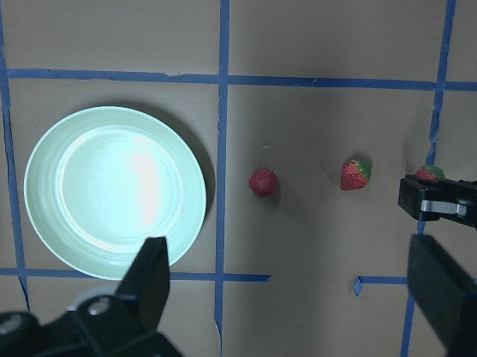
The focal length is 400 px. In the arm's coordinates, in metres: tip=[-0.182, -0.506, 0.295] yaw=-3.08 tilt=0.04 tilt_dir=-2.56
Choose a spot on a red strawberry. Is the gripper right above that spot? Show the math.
Red strawberry: at (355, 172)
Going straight down, the gripper lands at: (265, 135)
Error right in the picture ≈ 0.095 m
Error up in the picture ≈ -0.038 m
Picture right, in the arm's axes = (cos(yaw), sin(yaw)) = (cos(-3.08), sin(-3.08)) = (-0.998, -0.062)
Picture up, in the arm's axes = (-sin(yaw), cos(yaw)) = (0.062, -0.998)
Move = error right × picture right + error up × picture up = 0.095 × (-0.998, -0.062) + (-0.038) × (0.062, -0.998) = (-0.097, 0.032) m
Goal = tip + move = (-0.182, -0.506) + (-0.097, 0.032) = (-0.279, -0.474) m
Distance to move = √((-0.097)² + 0.032²) = 0.102 m
Lined up (within 0.02 m)? 0.102 ≥ 0.02, so no
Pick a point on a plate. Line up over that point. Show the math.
Plate: at (113, 179)
Going straight down, the gripper lands at: (265, 135)
Error right in the picture ≈ -0.172 m
Error up in the picture ≈ -0.046 m
Picture right, in the arm's axes = (cos(yaw), sin(yaw)) = (cos(-3.08), sin(-3.08)) = (-0.998, -0.062)
Picture up, in the arm's axes = (-sin(yaw), cos(yaw)) = (0.062, -0.998)
Move = error right × picture right + error up × picture up = -0.172 × (-0.998, -0.062) + (-0.046) × (0.062, -0.998) = (0.169, 0.057) m
Goal = tip + move = (-0.182, -0.506) + (0.169, 0.057) = (-0.013, -0.449) m
Distance to move = √(0.169² + 0.057²) = 0.178 m
Lined up already (within 0.02 m)? 0.178 ≥ 0.02, so no
